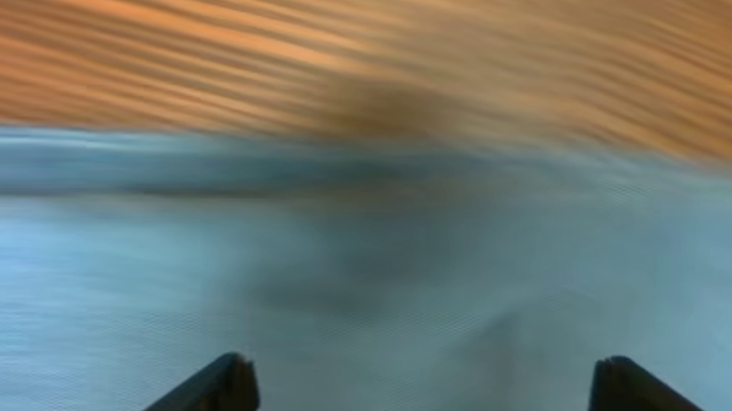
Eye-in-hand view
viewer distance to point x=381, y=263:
6 inches
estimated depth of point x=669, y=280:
6 inches
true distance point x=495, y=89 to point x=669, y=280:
3 inches
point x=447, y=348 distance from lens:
6 inches
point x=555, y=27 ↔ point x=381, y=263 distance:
3 inches
